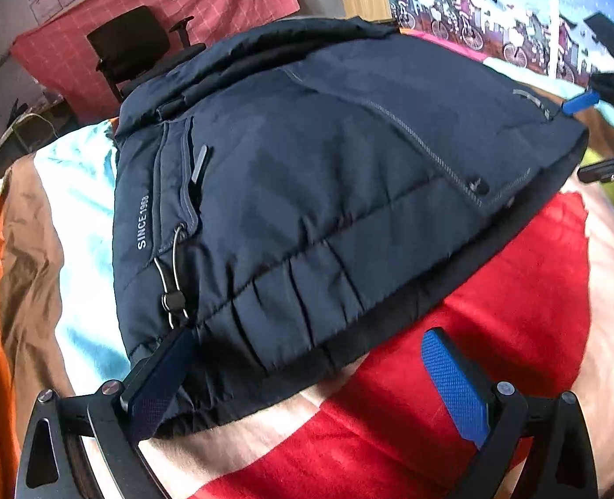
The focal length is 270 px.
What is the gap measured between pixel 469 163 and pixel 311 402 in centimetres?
18.2

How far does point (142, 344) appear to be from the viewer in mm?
119

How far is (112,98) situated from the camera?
115.7cm

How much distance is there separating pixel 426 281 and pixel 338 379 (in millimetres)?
74

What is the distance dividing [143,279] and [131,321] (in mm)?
26

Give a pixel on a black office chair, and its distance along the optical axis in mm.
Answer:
(137, 53), 1032 mm

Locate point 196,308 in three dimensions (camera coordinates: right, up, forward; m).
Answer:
(-0.056, -0.030, 0.127)

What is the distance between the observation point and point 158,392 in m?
0.076

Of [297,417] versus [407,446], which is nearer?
[407,446]

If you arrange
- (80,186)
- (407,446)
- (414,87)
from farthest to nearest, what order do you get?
(80,186), (414,87), (407,446)

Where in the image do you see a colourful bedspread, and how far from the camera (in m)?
(502, 308), 0.135 m

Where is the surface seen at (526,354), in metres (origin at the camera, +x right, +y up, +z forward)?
(0.134, -0.064, 0.114)

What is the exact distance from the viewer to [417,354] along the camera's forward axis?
13.5 centimetres

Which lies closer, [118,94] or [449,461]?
[449,461]

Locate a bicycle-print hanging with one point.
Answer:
(480,5)

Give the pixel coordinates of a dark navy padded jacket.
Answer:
[304,202]

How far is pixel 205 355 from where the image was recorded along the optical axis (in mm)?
119

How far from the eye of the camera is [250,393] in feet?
0.393

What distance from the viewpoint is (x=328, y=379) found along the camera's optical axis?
0.134 meters

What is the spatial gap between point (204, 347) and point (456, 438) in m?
0.139

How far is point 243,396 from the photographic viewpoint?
0.119 meters
